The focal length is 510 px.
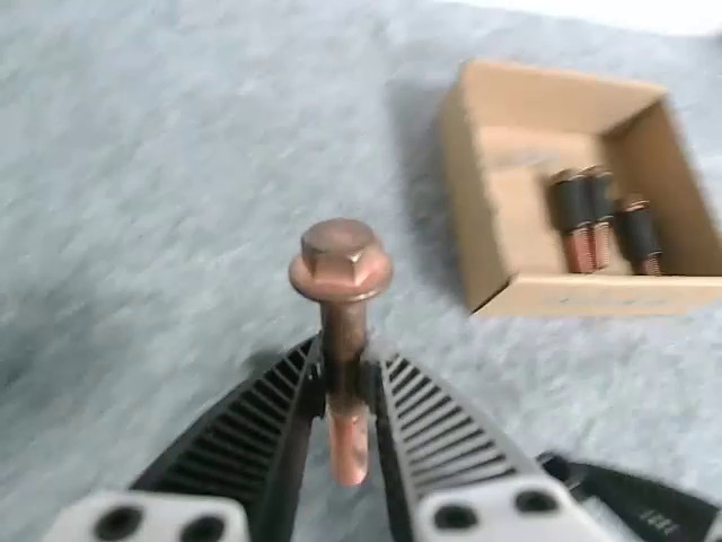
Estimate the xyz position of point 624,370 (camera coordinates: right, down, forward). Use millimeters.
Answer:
(158, 60, 306)

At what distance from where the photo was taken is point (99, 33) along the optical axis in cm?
32.6

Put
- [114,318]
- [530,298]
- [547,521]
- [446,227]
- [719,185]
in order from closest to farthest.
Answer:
[547,521], [114,318], [530,298], [446,227], [719,185]

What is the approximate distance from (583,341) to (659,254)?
0.09m

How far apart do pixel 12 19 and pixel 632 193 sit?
17.04 inches

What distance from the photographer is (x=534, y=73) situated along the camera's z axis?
0.33m

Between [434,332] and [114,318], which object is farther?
[434,332]

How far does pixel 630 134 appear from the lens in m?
0.39

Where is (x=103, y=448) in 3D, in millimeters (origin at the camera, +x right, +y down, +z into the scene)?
(-113, 78, 223)

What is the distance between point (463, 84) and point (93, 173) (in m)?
0.22

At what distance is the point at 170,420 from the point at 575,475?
17.6 cm

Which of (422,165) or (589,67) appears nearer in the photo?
(422,165)

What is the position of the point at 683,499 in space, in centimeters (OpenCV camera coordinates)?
(11.7, 8.3, 18.4)

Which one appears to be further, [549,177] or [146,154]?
[549,177]

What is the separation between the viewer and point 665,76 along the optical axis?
18.00 inches

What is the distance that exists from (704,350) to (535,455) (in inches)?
5.87

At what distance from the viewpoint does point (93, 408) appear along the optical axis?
0.23 metres

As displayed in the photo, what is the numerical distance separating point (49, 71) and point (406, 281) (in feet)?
0.81

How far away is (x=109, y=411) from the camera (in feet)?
0.76

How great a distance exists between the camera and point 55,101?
29.7cm

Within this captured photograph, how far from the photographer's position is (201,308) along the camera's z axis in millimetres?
262

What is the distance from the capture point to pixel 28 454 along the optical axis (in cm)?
21.5

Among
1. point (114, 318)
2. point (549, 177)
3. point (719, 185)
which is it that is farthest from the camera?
point (719, 185)
